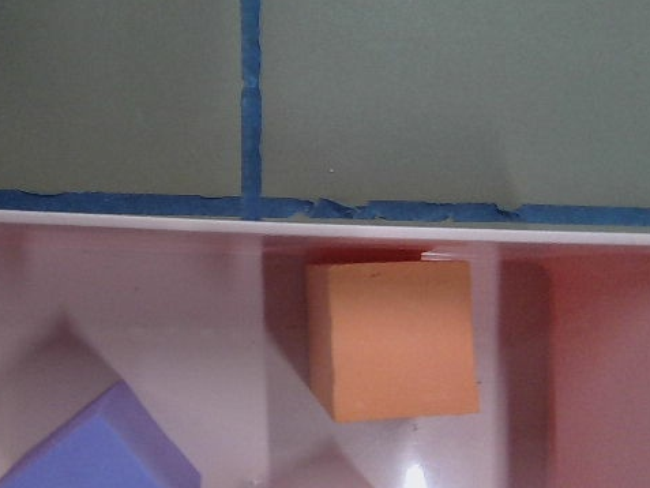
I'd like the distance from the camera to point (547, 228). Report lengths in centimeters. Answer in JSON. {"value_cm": 33.5}
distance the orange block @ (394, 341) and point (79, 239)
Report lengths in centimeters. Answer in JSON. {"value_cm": 15.3}
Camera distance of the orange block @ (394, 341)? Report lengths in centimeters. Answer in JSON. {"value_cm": 24.7}
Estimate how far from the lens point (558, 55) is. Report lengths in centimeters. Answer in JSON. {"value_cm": 33.7}
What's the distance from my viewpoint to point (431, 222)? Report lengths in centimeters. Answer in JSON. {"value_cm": 32.5}
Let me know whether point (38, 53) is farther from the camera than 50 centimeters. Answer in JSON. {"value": false}
